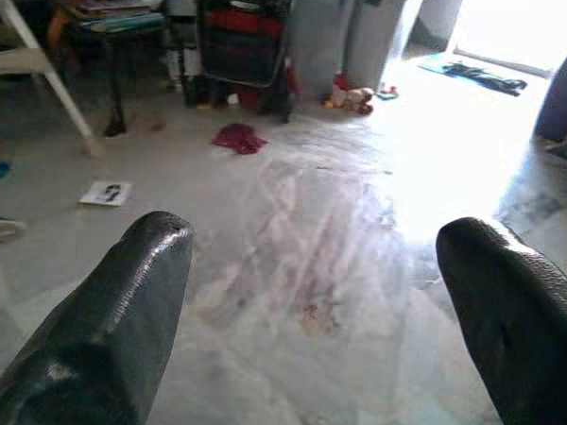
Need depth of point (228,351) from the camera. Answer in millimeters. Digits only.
943

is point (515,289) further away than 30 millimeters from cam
yep

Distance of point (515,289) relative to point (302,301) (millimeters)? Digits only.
1036

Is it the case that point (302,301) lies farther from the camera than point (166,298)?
yep

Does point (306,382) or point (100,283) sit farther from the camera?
point (306,382)

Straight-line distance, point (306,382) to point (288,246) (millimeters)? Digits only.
445

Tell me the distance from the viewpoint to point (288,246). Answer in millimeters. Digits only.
1236

